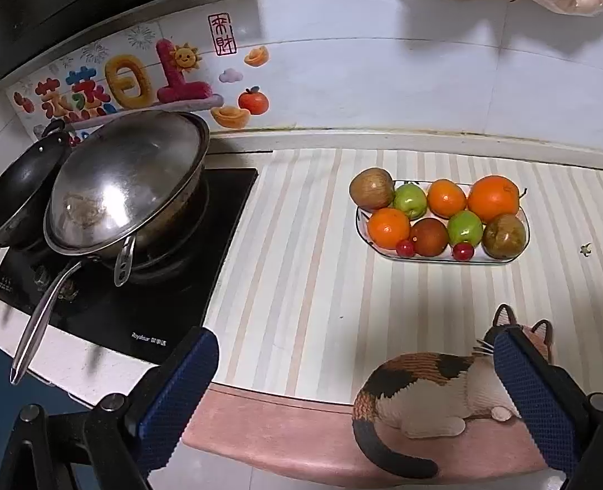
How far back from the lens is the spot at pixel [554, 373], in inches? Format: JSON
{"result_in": 2.9}
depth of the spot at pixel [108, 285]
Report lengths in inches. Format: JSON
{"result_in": 21.4}
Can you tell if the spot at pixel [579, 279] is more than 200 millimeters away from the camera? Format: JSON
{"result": true}
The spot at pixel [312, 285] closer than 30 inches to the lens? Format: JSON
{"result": true}
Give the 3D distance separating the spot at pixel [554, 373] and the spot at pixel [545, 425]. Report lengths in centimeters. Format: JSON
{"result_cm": 1.6}
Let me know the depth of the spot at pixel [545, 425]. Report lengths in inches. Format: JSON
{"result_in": 2.6}
